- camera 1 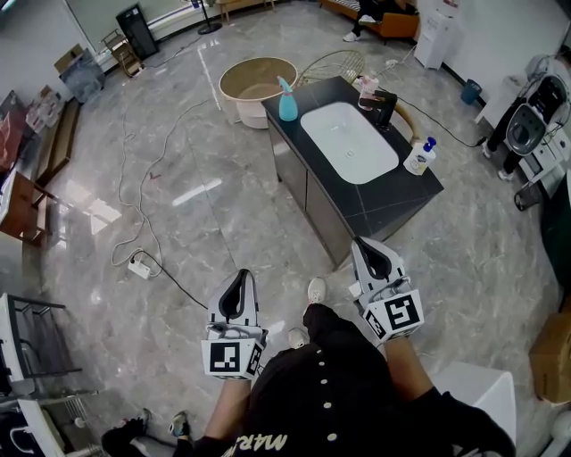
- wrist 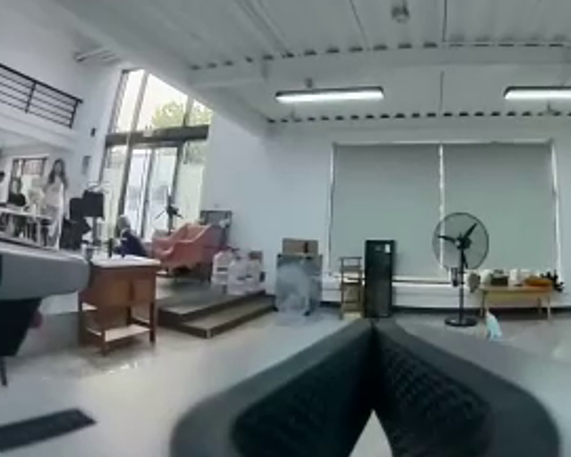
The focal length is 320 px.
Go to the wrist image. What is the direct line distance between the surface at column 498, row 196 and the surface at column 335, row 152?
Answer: 2.54 m.
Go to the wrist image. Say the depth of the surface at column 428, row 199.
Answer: 4.20 m.
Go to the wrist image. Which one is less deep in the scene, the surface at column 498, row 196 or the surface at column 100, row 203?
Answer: The surface at column 498, row 196.
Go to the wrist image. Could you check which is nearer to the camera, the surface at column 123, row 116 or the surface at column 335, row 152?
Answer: The surface at column 335, row 152.
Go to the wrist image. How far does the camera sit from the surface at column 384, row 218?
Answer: 4.47 m.
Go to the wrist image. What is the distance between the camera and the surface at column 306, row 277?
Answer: 4.24 m.
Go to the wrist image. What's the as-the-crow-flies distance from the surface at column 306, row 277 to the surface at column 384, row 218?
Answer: 1.40 m.
